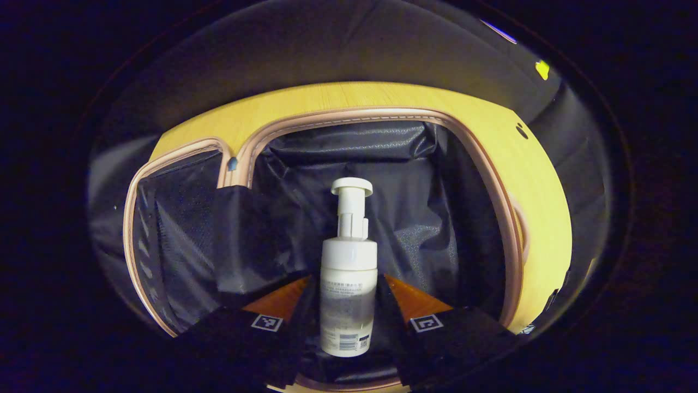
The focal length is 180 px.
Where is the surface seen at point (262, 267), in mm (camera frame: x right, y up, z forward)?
(-67, -61, 115)

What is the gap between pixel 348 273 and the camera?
0.103 meters

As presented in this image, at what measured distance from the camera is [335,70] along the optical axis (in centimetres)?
21.8

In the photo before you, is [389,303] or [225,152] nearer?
[389,303]

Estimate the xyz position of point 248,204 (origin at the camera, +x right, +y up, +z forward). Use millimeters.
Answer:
(-80, -5, 126)

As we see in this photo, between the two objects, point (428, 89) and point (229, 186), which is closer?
point (229, 186)

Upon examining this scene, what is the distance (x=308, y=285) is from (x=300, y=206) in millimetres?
94

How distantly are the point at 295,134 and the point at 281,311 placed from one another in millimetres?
165

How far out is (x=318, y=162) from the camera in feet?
0.598

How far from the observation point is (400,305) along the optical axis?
0.269 feet

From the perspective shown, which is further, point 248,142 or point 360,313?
point 248,142

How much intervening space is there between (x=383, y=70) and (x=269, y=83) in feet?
0.663

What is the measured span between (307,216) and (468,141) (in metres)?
0.191

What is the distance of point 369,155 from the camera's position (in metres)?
0.176

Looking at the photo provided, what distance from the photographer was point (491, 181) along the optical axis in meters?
0.120

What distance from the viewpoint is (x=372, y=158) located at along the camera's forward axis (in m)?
0.180

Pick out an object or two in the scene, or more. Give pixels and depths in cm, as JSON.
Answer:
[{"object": "pump bottle", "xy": [348, 284], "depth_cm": 10.1}, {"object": "open suitcase", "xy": [381, 117], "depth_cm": 15.2}]

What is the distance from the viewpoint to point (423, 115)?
153mm
